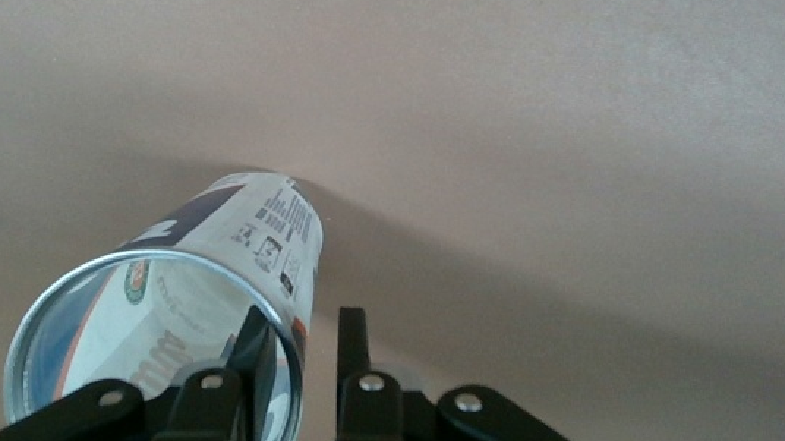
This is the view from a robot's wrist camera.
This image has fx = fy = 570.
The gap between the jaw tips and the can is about 8.5 centimetres.
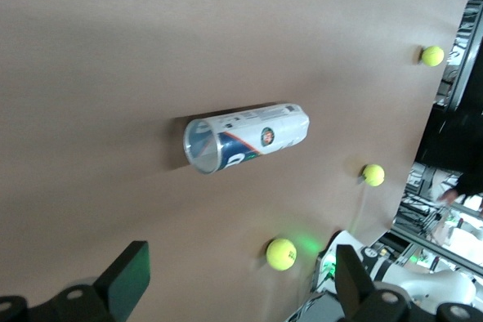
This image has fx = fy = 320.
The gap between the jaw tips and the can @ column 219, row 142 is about 25.5 centimetres.
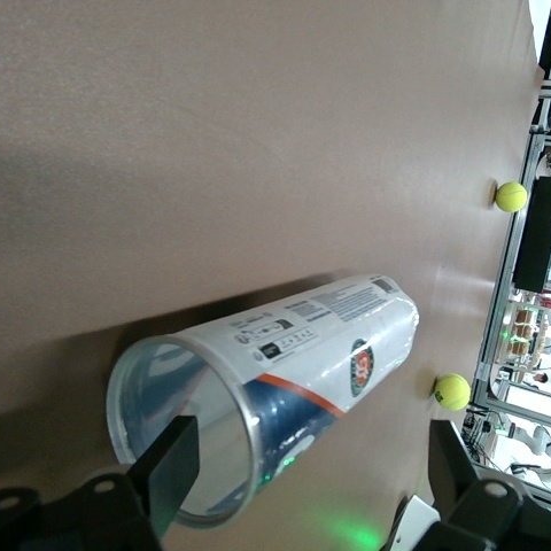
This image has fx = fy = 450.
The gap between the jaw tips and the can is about 3.4 centimetres.
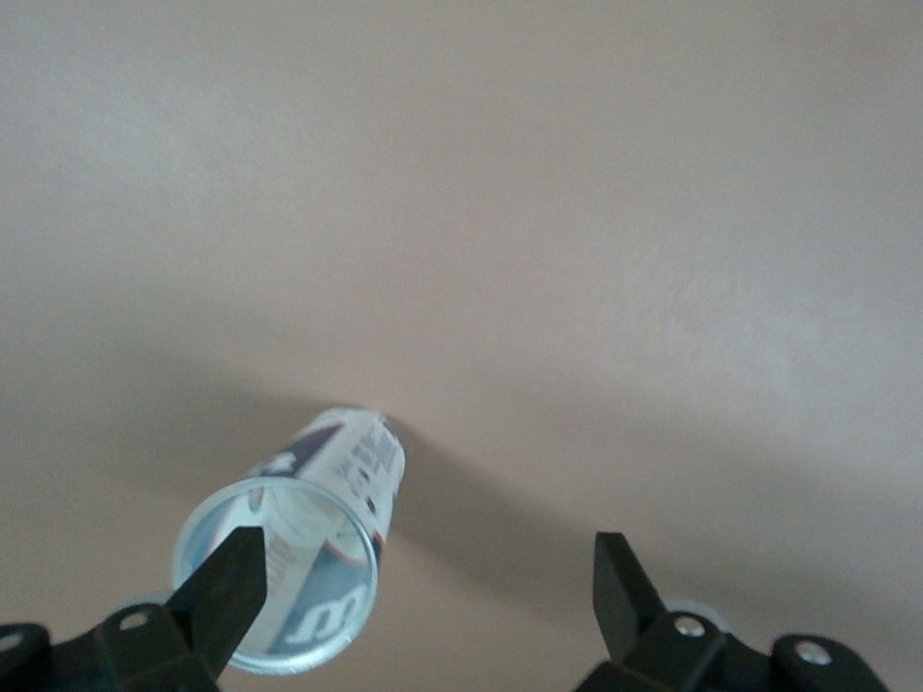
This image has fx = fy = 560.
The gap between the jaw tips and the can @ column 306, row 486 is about 9.7 centimetres.
